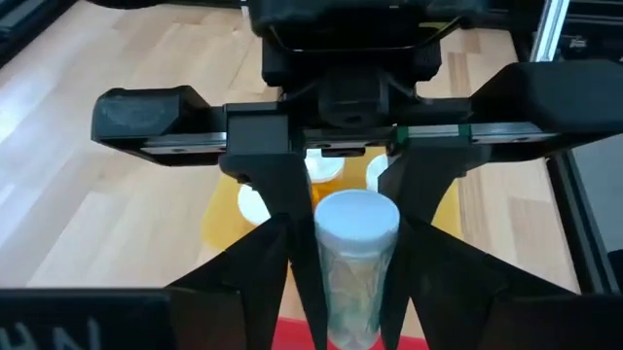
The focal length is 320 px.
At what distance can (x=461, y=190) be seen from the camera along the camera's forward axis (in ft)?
1.053

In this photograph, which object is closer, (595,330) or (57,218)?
(595,330)

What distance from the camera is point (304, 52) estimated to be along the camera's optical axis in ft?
0.325

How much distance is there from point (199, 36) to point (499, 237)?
483 mm

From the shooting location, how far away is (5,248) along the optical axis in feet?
0.969

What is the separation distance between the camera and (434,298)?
7.9 cm

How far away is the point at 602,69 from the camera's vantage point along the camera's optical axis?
10.2cm

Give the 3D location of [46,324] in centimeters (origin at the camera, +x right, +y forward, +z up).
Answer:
(-3.0, 3.5, -1.7)

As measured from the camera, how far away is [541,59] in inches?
15.95

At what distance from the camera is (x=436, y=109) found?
0.119 meters

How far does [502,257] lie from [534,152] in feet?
0.595

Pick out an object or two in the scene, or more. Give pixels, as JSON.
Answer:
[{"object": "clear medicine bottle", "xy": [354, 267]}]

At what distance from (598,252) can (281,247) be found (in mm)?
327

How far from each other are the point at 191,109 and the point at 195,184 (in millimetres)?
237

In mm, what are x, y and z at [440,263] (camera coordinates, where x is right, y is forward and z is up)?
(30, 75, -20)

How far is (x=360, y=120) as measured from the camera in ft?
0.363

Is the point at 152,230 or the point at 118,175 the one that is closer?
the point at 152,230

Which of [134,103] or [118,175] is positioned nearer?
[134,103]
